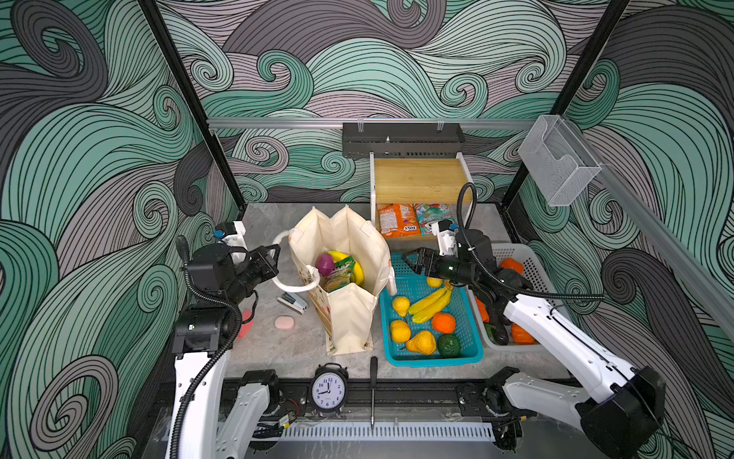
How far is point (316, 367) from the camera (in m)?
0.81
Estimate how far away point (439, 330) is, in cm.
82.3
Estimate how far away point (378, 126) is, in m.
0.95
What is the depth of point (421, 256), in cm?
66.3
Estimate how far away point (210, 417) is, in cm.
39.7
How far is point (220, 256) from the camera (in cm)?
45.9
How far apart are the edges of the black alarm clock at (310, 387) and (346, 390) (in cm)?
9.6
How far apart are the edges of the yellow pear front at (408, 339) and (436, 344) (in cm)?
8.2
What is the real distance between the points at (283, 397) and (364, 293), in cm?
38.7
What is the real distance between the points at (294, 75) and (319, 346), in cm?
84.2
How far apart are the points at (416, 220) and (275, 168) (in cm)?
61.7
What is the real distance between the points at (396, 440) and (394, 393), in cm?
10.3
